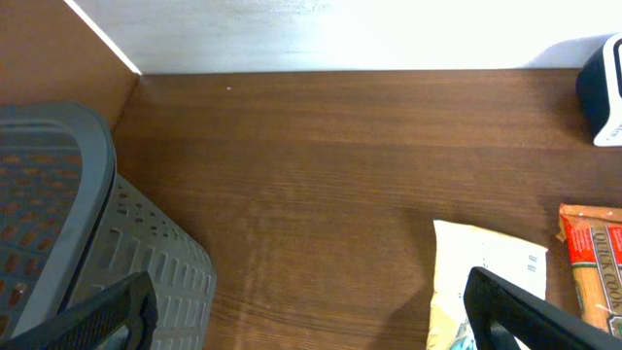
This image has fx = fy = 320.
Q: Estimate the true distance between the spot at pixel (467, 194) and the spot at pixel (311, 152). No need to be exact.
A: roughly 0.24 meters
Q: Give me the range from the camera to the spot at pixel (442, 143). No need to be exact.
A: Around 0.47 meters.
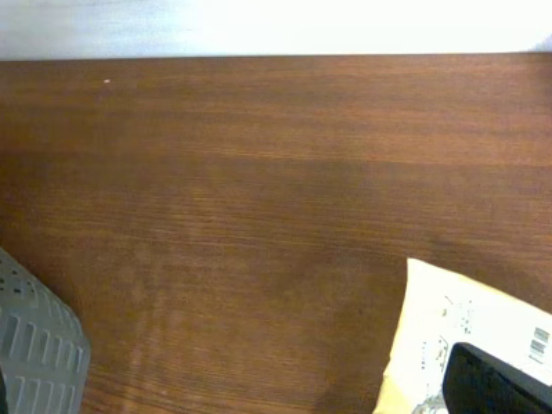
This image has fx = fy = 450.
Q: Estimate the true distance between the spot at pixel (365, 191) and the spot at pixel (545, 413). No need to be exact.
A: roughly 0.41 meters
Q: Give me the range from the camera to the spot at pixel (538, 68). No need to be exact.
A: Around 0.53 meters.
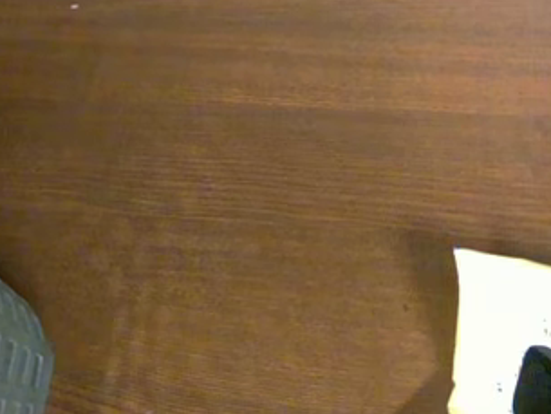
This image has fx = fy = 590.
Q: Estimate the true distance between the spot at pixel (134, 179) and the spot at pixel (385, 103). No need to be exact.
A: roughly 0.22 meters
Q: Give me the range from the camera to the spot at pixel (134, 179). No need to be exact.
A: Around 0.48 meters.
